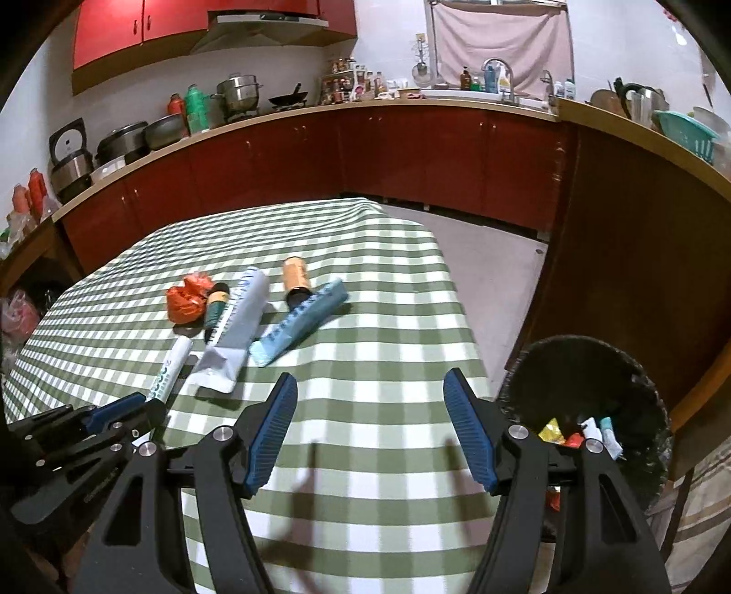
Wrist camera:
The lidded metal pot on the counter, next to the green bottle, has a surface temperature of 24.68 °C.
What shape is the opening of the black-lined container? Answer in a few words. Round, like a circle
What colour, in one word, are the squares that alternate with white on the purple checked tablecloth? Green
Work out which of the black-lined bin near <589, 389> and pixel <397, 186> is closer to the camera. the black-lined bin near <589, 389>
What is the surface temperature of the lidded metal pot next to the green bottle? Its surface temperature is 24.68 °C.
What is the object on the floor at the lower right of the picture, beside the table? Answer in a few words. A trash bin
